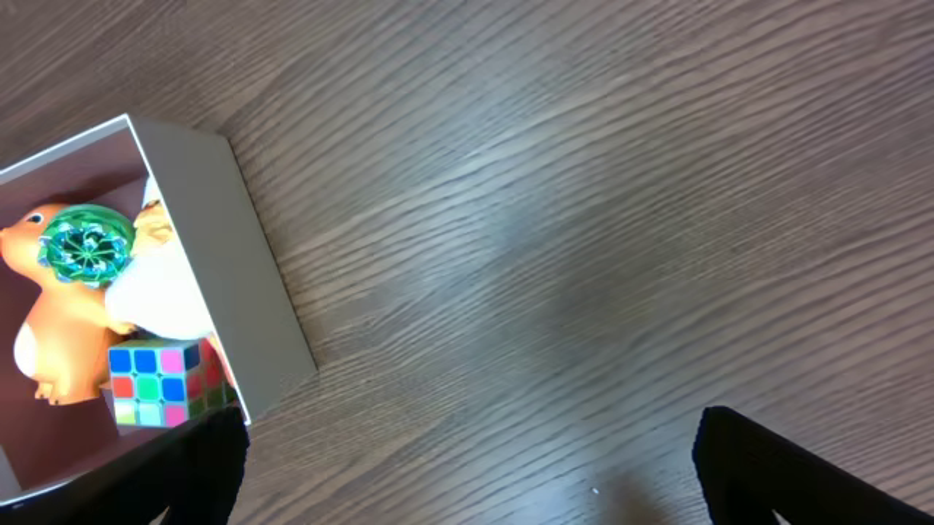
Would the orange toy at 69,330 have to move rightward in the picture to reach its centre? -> yes
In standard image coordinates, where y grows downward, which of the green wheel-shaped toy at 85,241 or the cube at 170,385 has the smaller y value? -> the green wheel-shaped toy
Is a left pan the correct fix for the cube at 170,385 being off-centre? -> yes
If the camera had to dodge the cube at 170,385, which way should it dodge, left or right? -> right
